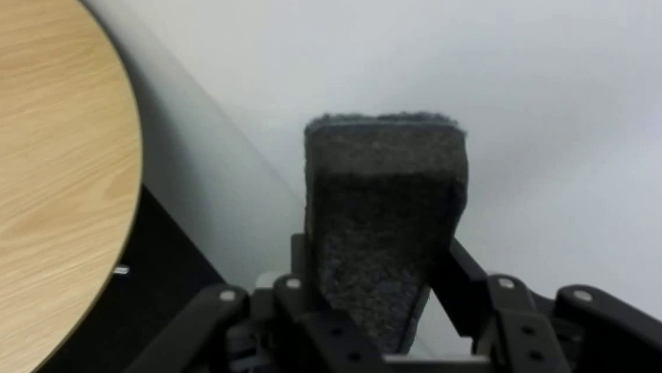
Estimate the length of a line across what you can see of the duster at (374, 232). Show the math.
Real size ≈ 4.8 cm
Opposite edges: (305, 233), (454, 232)
Size in pixels = √((454 − 305)² + (233 − 232)²) = 149 px
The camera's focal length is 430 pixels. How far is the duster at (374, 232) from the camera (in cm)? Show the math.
Depth = focal length × real size ÷ size in pixels = 430 × 4.8 ÷ 149 = 13.9 cm
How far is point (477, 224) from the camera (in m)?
0.31
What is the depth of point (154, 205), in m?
1.34
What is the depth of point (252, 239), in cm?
76.8
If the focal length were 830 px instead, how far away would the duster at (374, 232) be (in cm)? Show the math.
Depth = focal length × real size ÷ size in pixels = 830 × 4.8 ÷ 149 = 26.7 cm
